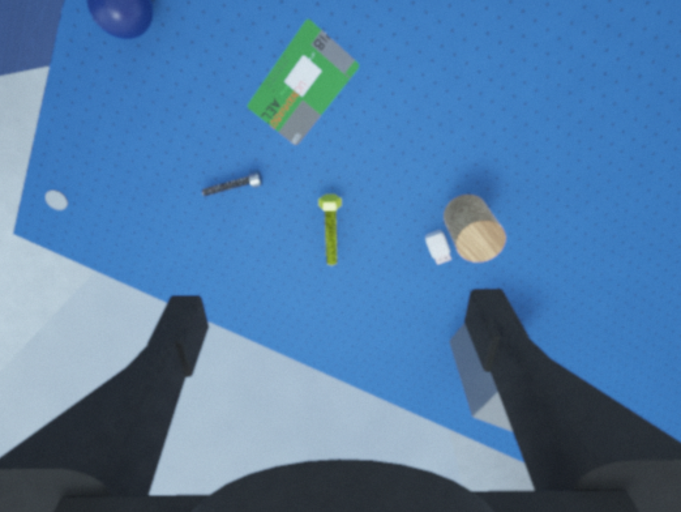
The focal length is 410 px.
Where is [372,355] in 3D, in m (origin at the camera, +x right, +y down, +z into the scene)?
(0.038, 0.117, 0.489)

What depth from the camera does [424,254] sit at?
0.412 m

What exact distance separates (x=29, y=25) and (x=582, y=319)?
0.890 m

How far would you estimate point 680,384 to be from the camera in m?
0.504

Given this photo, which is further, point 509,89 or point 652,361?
point 652,361

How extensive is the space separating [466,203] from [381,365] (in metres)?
0.231

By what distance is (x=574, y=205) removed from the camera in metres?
0.382

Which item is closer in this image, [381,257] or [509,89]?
[509,89]

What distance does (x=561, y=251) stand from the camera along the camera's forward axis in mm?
408

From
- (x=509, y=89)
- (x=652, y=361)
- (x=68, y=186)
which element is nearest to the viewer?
(x=509, y=89)

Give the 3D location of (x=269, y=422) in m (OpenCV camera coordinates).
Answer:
(-0.139, 0.324, 0.807)

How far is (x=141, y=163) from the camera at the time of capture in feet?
1.197

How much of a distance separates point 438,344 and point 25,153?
1.278 m

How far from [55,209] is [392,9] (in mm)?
362

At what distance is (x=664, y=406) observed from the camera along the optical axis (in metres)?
0.525

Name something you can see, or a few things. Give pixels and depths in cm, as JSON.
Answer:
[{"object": "cylinder", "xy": [474, 229], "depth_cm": 33.6}, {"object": "card", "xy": [303, 82], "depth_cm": 32.5}, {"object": "bolt", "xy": [330, 226], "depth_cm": 38.1}, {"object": "coin", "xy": [56, 200], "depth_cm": 38.3}, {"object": "plug", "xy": [438, 246], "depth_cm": 39.7}, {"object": "ball", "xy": [119, 5], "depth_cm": 26.2}]

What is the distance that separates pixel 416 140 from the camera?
35.0 cm

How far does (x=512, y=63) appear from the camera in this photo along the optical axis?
0.317m
